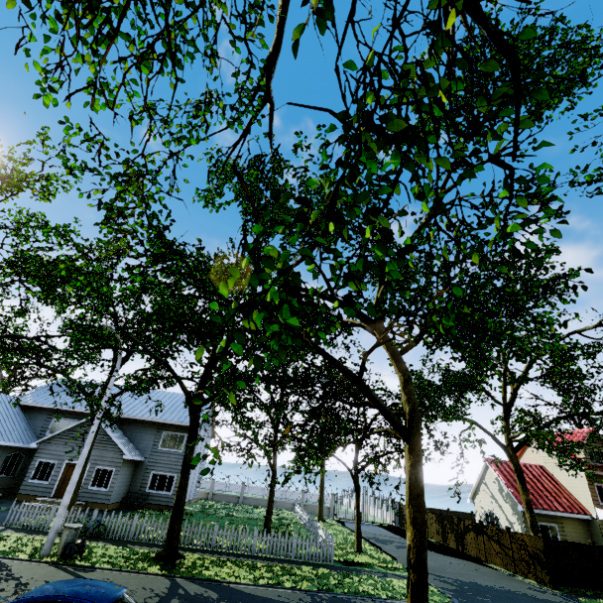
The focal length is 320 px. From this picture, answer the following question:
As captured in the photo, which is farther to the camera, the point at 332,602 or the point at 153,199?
the point at 332,602

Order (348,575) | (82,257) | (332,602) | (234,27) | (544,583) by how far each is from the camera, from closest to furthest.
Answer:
(234,27) < (82,257) < (332,602) < (348,575) < (544,583)

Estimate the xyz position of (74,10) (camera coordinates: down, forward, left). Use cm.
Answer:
(-292, 318, 227)

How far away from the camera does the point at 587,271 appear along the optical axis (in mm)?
4459

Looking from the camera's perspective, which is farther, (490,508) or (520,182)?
(490,508)

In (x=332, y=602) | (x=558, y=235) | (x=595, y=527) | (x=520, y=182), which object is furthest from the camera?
(x=595, y=527)

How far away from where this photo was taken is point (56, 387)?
29438 mm

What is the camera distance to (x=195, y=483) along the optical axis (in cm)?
3050

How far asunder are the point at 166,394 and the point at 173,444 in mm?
6910

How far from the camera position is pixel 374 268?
289 centimetres

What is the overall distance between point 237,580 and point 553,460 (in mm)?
28337

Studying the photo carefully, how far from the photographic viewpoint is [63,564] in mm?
11381

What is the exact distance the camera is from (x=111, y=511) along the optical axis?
70.1 feet

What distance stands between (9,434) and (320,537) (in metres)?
22.7

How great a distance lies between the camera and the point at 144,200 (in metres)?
4.62

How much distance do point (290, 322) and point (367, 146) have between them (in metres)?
1.33

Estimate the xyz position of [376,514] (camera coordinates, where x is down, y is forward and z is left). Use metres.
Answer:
(27.50, 40.86, -9.65)

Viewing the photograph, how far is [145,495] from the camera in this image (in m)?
24.1

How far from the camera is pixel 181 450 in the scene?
25.8m

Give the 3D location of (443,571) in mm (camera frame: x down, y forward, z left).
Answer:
(14935, 17490, -7853)

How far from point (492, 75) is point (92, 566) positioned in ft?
62.8

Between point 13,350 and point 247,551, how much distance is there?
1827 cm
